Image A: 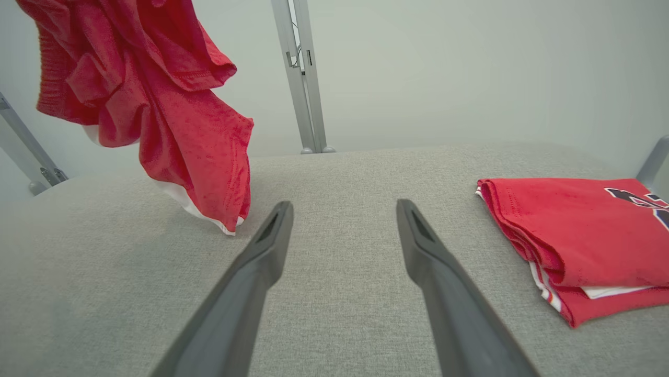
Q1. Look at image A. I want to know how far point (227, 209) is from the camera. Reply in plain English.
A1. Somewhere near 26.6 cm.

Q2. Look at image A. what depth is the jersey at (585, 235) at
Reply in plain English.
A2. Roughly 22.2 cm from the viewpoint.

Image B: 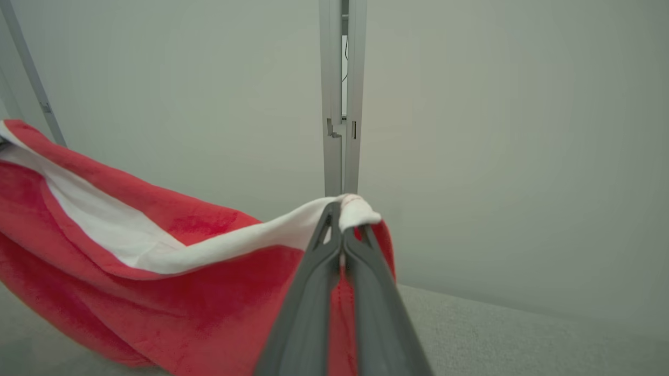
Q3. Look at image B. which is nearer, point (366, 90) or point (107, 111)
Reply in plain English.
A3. It looks like point (366, 90) is nearer.

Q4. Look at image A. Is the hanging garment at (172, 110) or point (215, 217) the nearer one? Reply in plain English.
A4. That would be the hanging garment at (172, 110).

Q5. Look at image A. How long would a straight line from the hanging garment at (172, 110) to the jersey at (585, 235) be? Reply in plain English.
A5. Around 38.5 cm, point to point.

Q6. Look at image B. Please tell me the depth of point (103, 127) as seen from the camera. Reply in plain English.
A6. Close to 75.2 cm.

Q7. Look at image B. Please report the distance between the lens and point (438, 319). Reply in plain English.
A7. It's roughly 28.4 cm from the lens.

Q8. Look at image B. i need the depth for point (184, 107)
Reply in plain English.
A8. Looks like 62.9 cm.

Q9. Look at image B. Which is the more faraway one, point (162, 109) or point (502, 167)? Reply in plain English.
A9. I'd go with point (162, 109).

